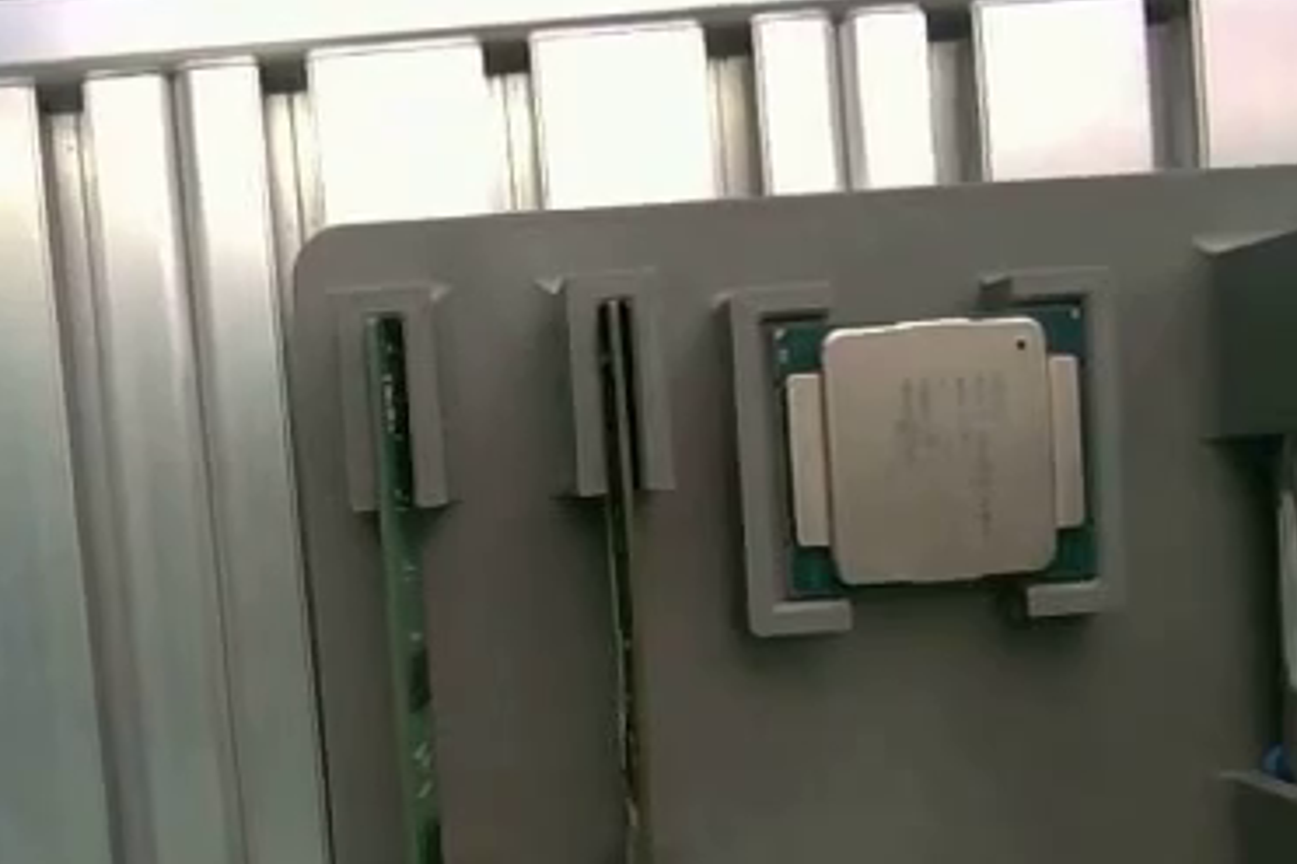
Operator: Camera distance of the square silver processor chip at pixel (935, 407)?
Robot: 22.8 cm from the camera.
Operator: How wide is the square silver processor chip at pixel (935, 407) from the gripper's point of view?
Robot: Best guess: 3.8 cm.
